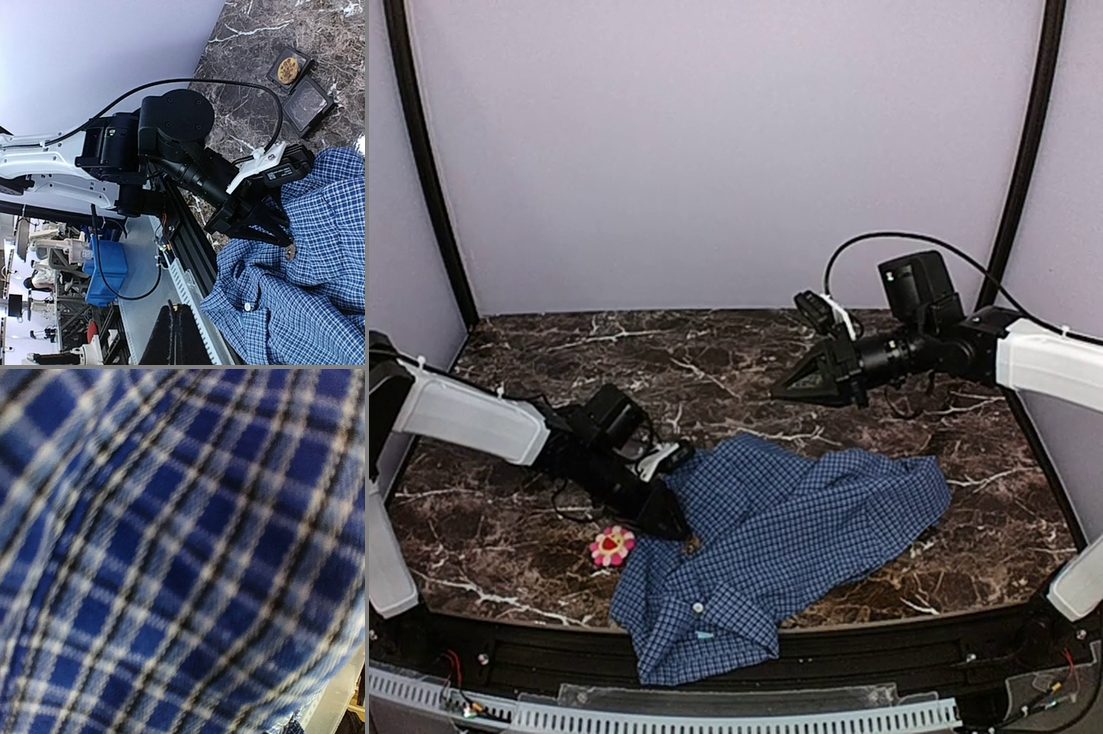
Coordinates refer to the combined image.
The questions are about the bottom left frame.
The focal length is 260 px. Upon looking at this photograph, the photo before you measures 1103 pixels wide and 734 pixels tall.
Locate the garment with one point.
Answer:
[151,551]

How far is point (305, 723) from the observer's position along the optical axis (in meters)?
0.26

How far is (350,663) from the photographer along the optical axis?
40.2 cm

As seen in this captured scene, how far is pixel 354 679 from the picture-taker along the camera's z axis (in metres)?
0.50

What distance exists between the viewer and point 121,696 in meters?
0.06

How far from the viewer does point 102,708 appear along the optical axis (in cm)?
6.3

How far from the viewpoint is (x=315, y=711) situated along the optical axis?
0.28 m
